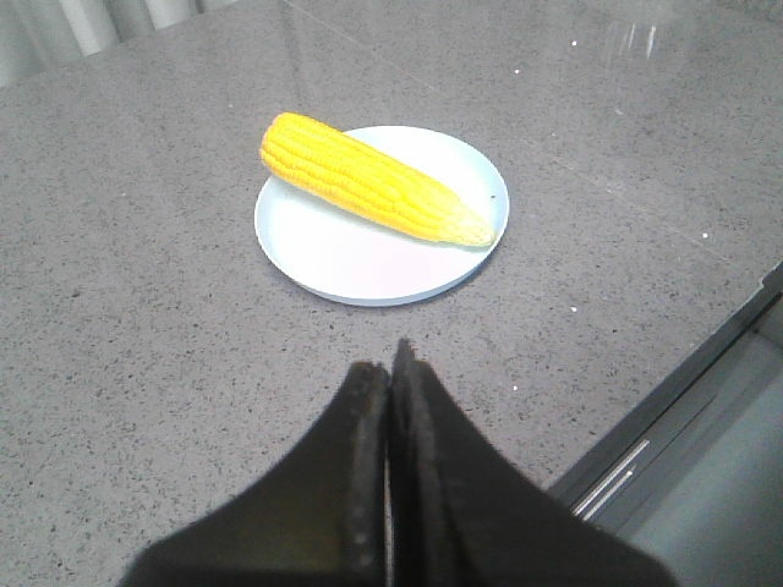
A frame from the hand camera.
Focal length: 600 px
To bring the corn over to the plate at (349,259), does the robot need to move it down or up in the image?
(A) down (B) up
(A) down
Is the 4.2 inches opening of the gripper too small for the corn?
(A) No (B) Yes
(A) No
